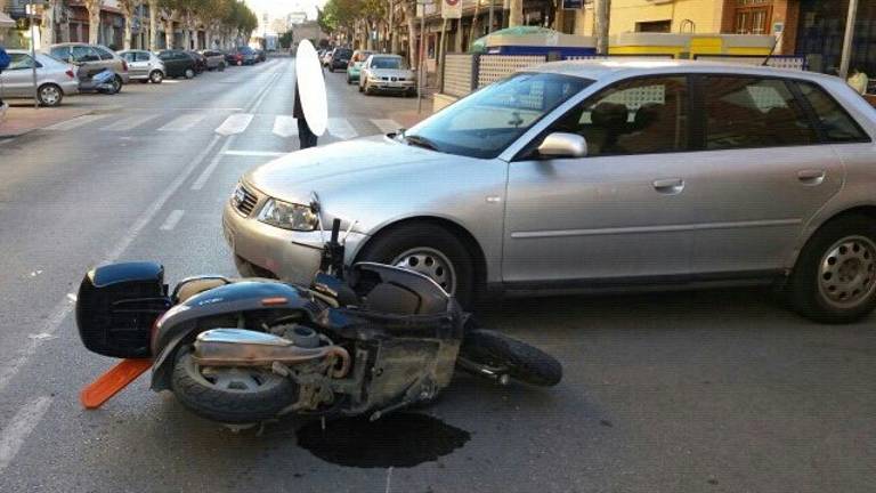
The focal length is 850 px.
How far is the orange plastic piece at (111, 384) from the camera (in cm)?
401.2
